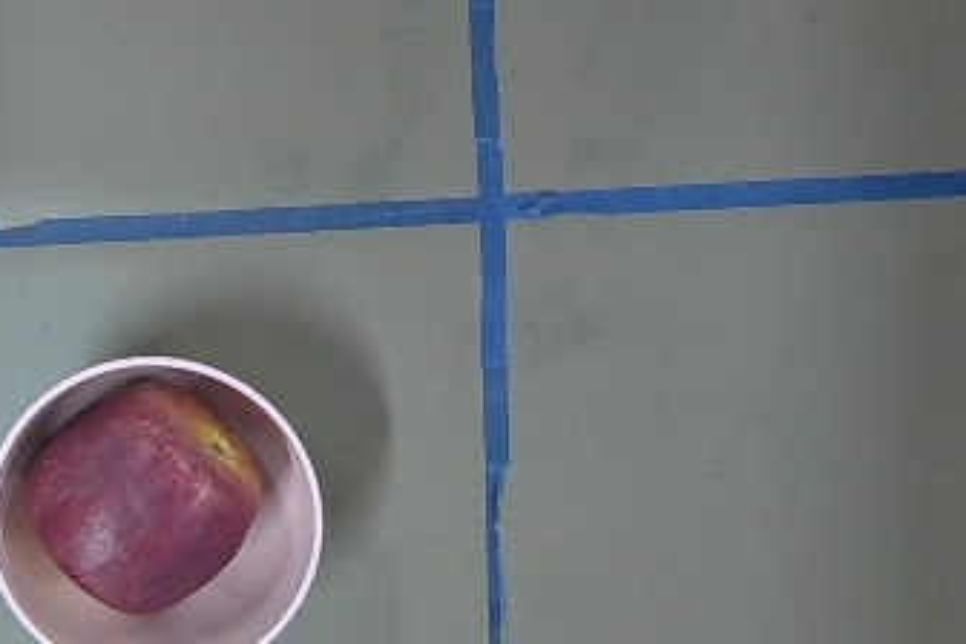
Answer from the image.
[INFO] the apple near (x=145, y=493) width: 0.079 metres
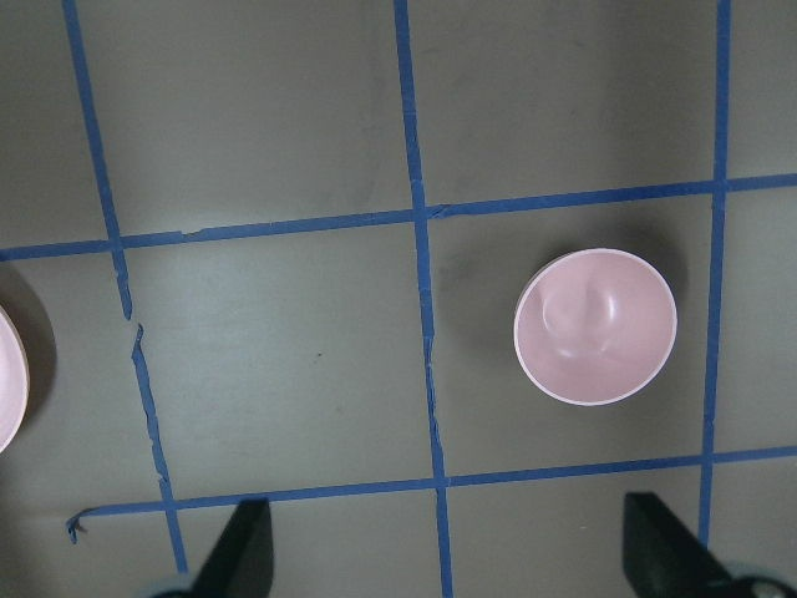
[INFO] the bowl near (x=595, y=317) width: 0.117 metres
